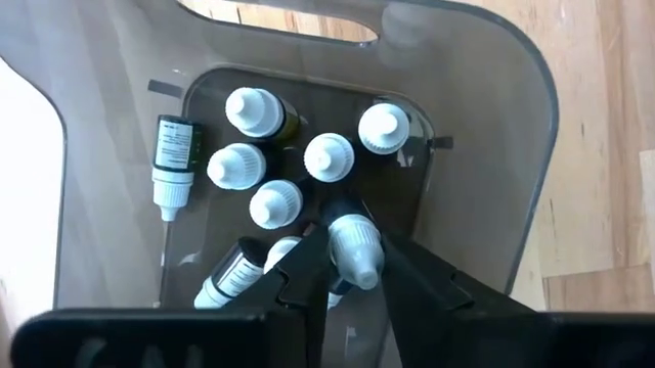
I'm curious how wide the small white-capped bottle @ (x=383, y=129) is. 1.7 centimetres
What's the z-distance of the small white-capped bottle @ (x=383, y=129) from the camera? 10.4 centimetres
